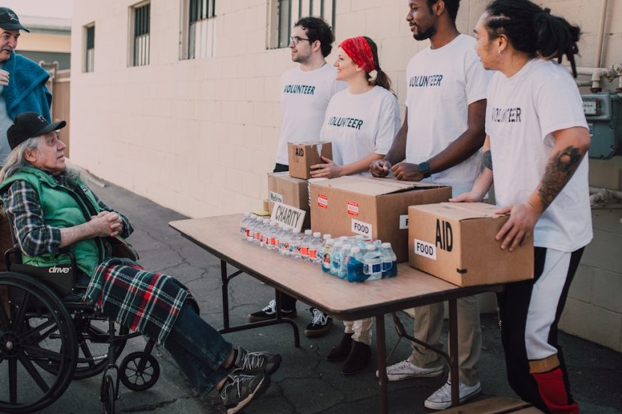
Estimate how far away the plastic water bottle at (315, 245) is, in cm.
311.7
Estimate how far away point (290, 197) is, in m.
3.609
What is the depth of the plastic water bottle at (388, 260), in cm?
276.8
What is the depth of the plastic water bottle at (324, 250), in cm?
296.5
